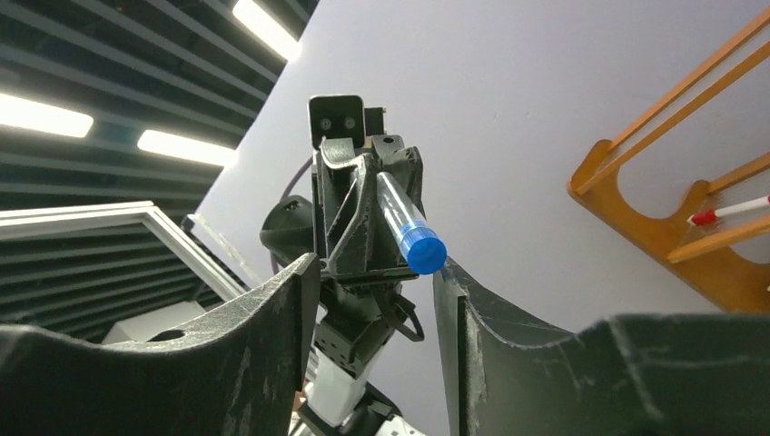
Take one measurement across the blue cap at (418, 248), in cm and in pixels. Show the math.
Actual size: about 1.2 cm
Edge pixels: (405, 256), (438, 238)
Apparent size = sqrt((438 - 405)^2 + (256 - 238)^2) = 38 px
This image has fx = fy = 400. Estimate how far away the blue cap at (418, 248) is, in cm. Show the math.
Depth = focal length * actual size / apparent size = 400 * 1.2 / 38 = 12.6 cm
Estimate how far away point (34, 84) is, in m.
2.124
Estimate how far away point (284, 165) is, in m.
0.743
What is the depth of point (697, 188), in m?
0.522
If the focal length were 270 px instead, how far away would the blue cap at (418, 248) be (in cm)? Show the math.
Depth = focal length * actual size / apparent size = 270 * 1.2 / 38 = 8.5 cm
